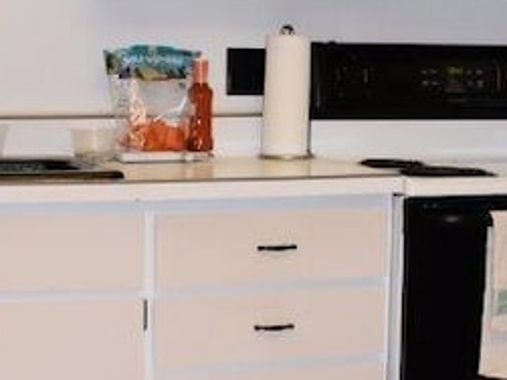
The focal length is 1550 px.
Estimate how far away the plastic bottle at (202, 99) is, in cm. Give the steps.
Opposite edges: (201, 55), (200, 155)
Real size ≈ 25.8 cm
Size in pixels = √((201 - 200)² + (155 - 55)²) = 100 px
Depth = focal length × real size / size in pixels = 1550 × 25.8 / 100 = 399.9 cm
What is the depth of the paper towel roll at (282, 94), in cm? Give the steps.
Opposite edges: (290, 26), (284, 162)
Real size ≈ 35.4 cm
Size in pixels = √((290 - 284)² + (162 - 26)²) = 136 px
Depth = focal length × real size / size in pixels = 1550 × 35.4 / 136 = 403.5 cm
